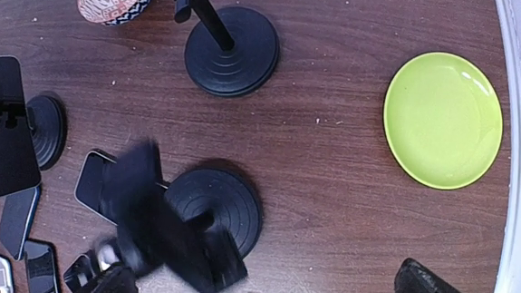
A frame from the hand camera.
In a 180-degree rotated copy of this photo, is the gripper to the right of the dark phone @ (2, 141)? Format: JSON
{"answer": "no"}
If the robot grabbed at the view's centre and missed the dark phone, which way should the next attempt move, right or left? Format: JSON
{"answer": "left"}
